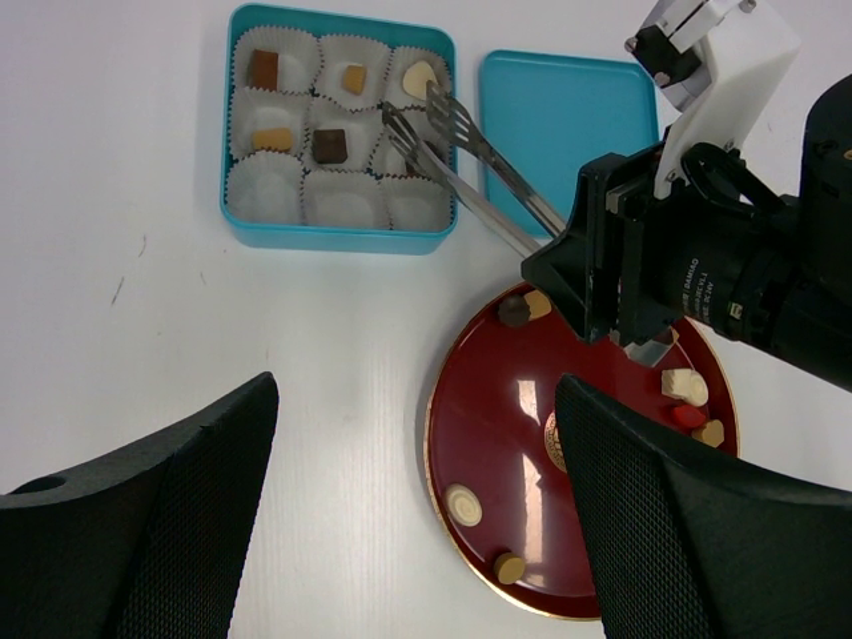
Q: fingertips to the blue box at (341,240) under 500 millimetres?
A: Yep.
Q: I need to know whether the chocolate is less than 210 millimetres from the hand's fingertips.
A: Nope.
Q: Estimate the straight-line distance from the gripper tips to the cream disc.
A: My estimate: 317 millimetres.
Q: Based on this wrist cam shot, is the plate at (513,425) left of where the TCP is now?
A: Nope.
